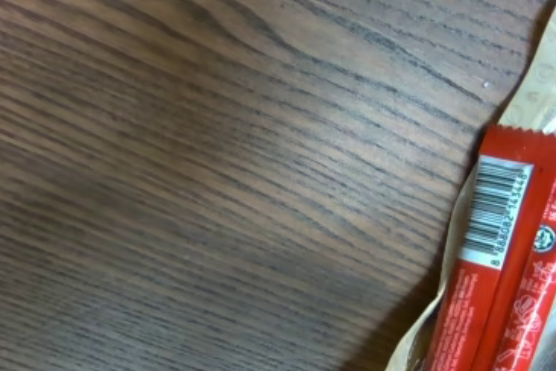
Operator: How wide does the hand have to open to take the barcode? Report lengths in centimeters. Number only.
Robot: 1.3
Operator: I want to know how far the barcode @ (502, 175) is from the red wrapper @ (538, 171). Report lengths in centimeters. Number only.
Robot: 1.0
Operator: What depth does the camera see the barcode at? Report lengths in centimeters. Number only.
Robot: 14.8
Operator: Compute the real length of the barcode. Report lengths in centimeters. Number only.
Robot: 3.2
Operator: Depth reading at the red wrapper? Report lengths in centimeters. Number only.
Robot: 14.4
